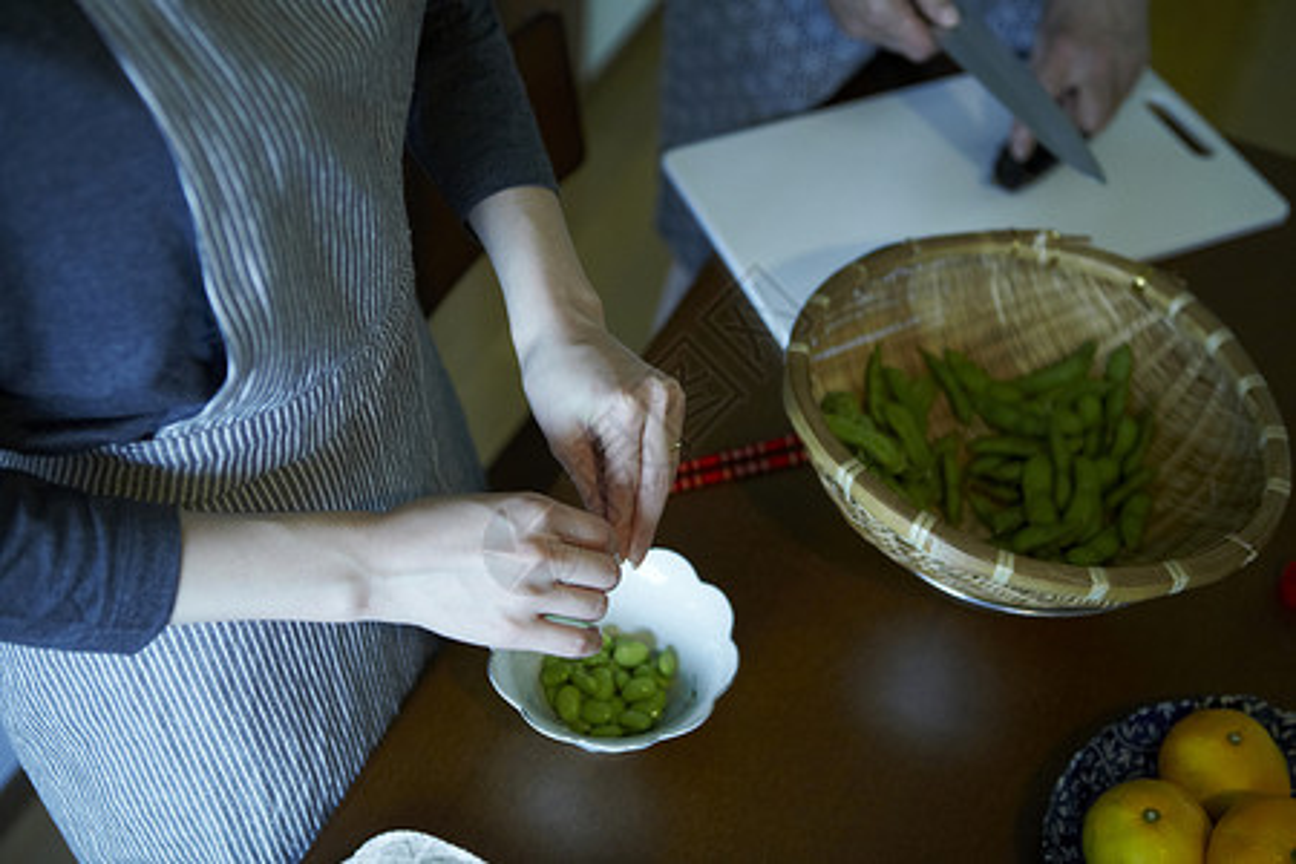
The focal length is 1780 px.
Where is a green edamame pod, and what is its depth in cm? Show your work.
Pixel: (1118, 387)
Edges: (1107, 442), (1124, 344)
Span in the image = sqrt((1124 - 1107)**2 + (442 - 344)**2) = 99 px
Real span ~ 5.5 cm
Distance from the camera = focal length * real span / span in the image = 1780 * 5.5 / 99 = 98.9 cm
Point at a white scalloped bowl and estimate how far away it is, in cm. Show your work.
Pixel: (660, 620)
Edges: (519, 712), (730, 609)
Span in the image = sqrt((730 - 519)**2 + (712 - 609)**2) = 235 px
Real span ~ 11.5 cm
Distance from the camera = focal length * real span / span in the image = 1780 * 11.5 / 235 = 87.1 cm
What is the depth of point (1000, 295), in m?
1.019
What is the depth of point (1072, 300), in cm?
101.5
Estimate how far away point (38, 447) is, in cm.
77.1
